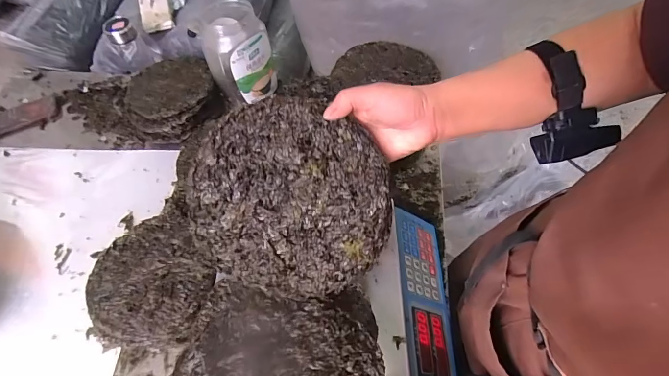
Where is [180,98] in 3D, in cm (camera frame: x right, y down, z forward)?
(-34.3, -20.0, 79.6)

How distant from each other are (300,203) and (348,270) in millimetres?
84

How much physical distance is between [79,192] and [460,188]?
1167mm

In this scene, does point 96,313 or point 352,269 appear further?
point 96,313

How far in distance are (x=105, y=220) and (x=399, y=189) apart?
1.943 feet

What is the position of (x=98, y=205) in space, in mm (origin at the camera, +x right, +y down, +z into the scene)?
(-482, 37, 729)

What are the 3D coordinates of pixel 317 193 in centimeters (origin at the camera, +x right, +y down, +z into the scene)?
(-1.7, 0.5, 35.3)

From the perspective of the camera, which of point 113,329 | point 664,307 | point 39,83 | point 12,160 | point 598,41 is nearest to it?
point 664,307

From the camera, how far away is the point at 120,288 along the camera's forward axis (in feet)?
1.784

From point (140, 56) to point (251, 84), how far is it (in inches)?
13.25

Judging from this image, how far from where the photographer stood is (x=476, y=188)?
4.382 ft

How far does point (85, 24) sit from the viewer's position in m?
1.020

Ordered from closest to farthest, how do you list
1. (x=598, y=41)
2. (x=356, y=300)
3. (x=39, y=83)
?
(x=598, y=41)
(x=356, y=300)
(x=39, y=83)

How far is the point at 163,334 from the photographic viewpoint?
1.666 ft

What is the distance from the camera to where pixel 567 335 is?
236 mm

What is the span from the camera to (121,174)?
0.769 m

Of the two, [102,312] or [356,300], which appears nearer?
[356,300]

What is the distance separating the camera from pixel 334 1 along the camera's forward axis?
29.20 inches

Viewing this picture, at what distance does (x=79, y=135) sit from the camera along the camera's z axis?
84.6 centimetres

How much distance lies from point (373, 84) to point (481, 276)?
27.0cm

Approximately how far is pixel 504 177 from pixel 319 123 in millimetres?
838

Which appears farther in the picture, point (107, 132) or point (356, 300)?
point (107, 132)

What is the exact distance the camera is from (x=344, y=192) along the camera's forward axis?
34.8 centimetres
